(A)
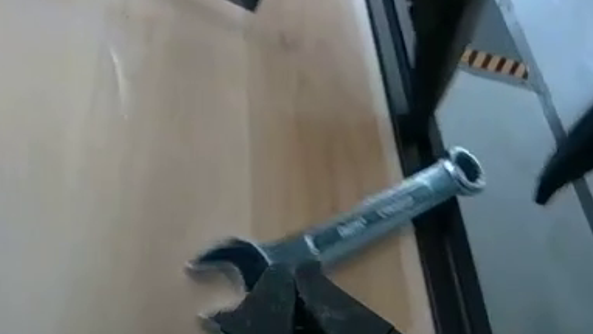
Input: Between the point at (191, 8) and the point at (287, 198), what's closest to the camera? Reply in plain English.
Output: Between the point at (191, 8) and the point at (287, 198), the lens is nearest to the point at (287, 198).
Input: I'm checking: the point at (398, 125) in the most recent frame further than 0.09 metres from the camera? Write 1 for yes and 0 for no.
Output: 1
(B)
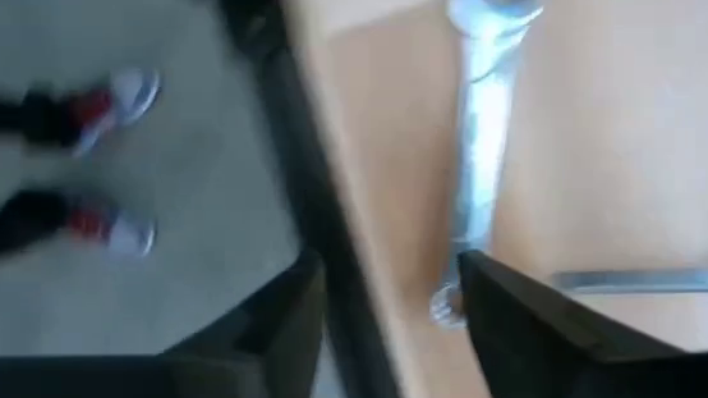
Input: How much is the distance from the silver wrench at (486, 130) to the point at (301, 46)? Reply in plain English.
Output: A straight line from the silver wrench at (486, 130) to the point at (301, 46) would be 0.06 metres long.
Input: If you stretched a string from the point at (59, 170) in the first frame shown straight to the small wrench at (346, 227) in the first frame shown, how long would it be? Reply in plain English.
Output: Taking depth into account, the point at (59, 170) in the first frame shown and the small wrench at (346, 227) in the first frame shown are 0.07 metres apart.
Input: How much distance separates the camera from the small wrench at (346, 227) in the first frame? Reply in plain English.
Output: The distance between the lens and the small wrench at (346, 227) in the first frame is 0.14 metres.
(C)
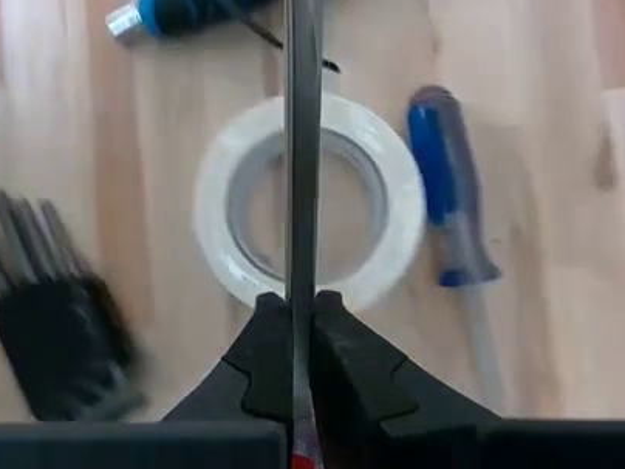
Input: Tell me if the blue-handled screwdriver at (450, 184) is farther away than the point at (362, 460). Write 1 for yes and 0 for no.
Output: 1
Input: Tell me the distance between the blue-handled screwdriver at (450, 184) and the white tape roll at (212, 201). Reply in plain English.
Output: Taking depth into account, the blue-handled screwdriver at (450, 184) and the white tape roll at (212, 201) are 0.12 metres apart.
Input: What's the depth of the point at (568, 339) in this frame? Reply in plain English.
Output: Relative to the camera, the point at (568, 339) sits at a depth of 0.29 metres.
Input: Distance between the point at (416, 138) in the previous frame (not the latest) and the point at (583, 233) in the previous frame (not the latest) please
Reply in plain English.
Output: The straight-line distance between the point at (416, 138) in the previous frame (not the latest) and the point at (583, 233) in the previous frame (not the latest) is 0.06 metres.
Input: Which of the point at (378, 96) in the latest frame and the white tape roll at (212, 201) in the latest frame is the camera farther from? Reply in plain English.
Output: In terms of distance to the camera, between the point at (378, 96) in the latest frame and the white tape roll at (212, 201) in the latest frame the larger belongs to the point at (378, 96) in the latest frame.
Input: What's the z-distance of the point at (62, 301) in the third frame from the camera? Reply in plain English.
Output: The camera is separated from the point at (62, 301) in the third frame by 0.26 metres.
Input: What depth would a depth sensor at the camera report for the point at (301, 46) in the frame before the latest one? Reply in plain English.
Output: Relative to the camera, the point at (301, 46) in the frame before the latest one sits at a depth of 0.13 metres.
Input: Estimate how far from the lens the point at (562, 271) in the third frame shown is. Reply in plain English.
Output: From the look of it, the point at (562, 271) in the third frame shown is 0.29 metres from the camera.
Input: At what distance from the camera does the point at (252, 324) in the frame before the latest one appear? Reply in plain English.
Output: The estimated depth of the point at (252, 324) in the frame before the latest one from the camera is 0.07 metres.
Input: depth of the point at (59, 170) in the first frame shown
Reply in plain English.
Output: The distance from the camera to the point at (59, 170) in the first frame shown comes out to 0.11 metres.
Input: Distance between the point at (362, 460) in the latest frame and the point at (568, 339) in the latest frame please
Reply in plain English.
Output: Going straight from the point at (362, 460) in the latest frame to the point at (568, 339) in the latest frame covers 0.26 metres.
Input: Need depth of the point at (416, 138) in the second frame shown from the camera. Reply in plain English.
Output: The point at (416, 138) in the second frame shown appears at a camera distance of 0.13 metres.
